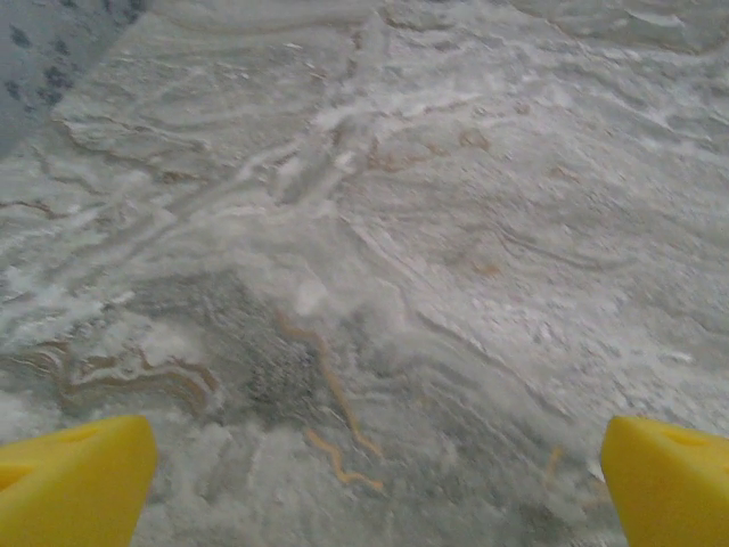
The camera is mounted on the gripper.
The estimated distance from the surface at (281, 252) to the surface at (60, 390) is 9 centimetres.
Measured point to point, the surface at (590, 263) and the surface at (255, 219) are 13 centimetres apart.
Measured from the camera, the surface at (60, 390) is 15 centimetres away.
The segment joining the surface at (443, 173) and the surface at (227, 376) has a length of 12 centimetres.
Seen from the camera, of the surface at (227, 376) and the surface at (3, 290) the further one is the surface at (3, 290).
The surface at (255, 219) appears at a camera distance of 19 centimetres.
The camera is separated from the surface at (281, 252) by 18 centimetres.
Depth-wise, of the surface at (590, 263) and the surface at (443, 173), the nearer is the surface at (590, 263).
